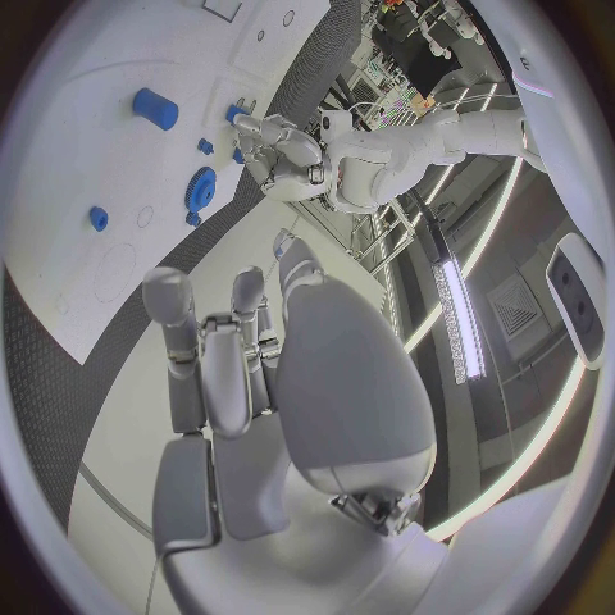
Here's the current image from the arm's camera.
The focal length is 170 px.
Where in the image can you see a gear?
(199, 188)
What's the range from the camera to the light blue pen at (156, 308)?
No light blue pen in this image.
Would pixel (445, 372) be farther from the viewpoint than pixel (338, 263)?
Yes.
